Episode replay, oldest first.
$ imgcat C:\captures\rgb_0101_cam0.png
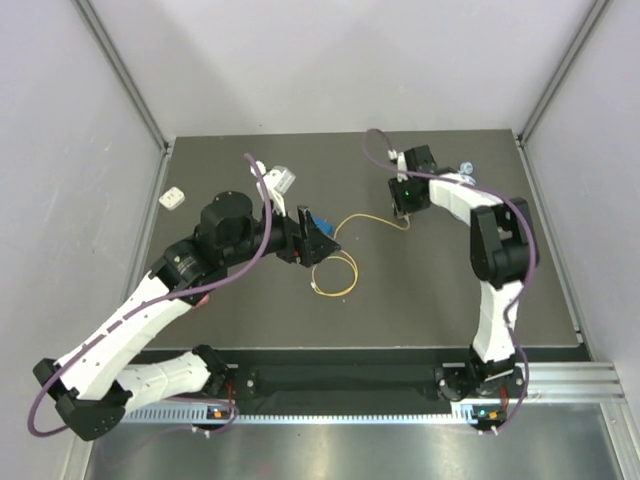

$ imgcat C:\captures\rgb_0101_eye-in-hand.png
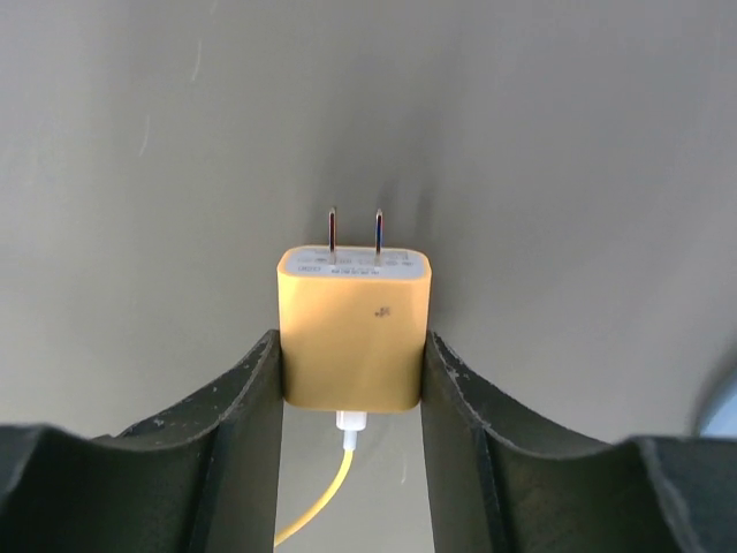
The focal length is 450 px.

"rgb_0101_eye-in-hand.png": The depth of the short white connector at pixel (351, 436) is 14.9 centimetres.
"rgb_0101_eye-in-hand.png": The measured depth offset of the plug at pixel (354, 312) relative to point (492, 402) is 3.0 centimetres.
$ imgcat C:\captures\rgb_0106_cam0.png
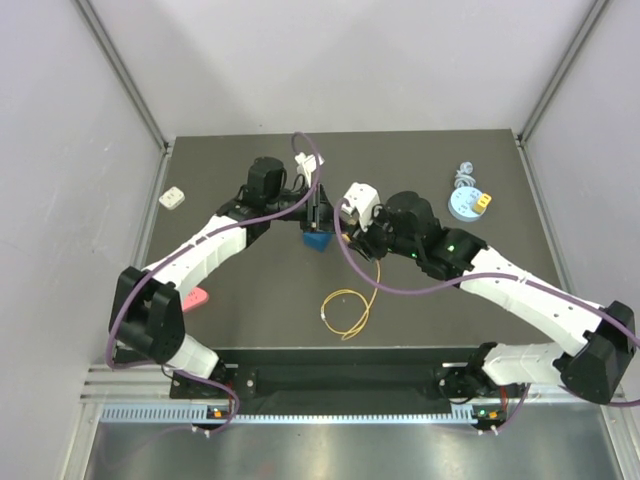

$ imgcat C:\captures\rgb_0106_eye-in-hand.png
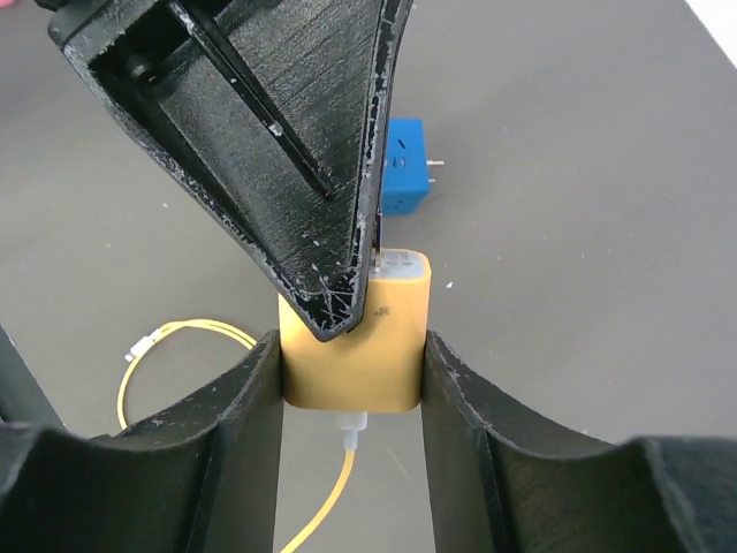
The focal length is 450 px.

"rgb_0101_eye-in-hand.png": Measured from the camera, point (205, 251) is 15.2 centimetres away.
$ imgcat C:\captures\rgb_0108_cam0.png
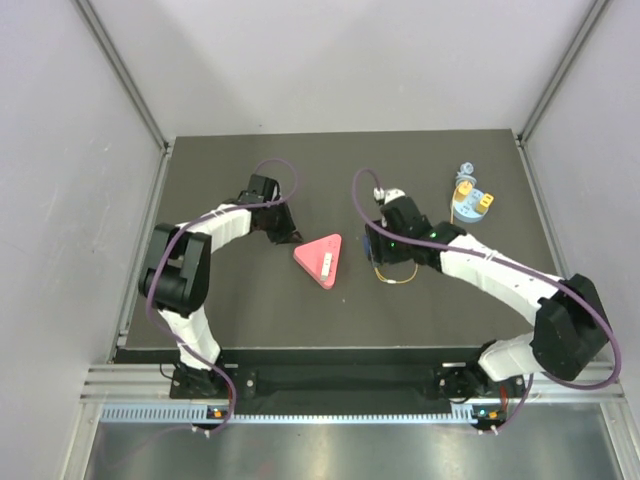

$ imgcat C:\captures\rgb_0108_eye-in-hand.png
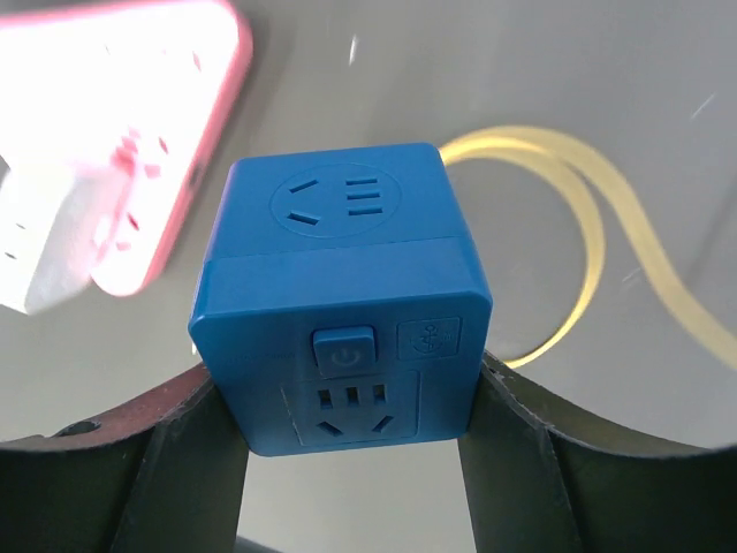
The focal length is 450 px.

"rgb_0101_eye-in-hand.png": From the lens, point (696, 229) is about 14.8 centimetres away.
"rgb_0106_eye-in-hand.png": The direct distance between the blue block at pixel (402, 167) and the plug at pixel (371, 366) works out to 22.9 centimetres.
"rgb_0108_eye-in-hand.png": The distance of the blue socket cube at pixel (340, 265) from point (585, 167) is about 18.3 centimetres.
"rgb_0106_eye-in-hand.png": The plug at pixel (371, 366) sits 12.6 centimetres from the camera.
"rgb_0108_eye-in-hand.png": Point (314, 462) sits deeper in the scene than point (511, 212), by 4.4 centimetres.
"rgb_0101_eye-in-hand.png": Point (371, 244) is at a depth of 15.1 centimetres.
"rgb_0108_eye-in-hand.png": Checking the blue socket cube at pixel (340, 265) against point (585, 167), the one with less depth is the blue socket cube at pixel (340, 265).
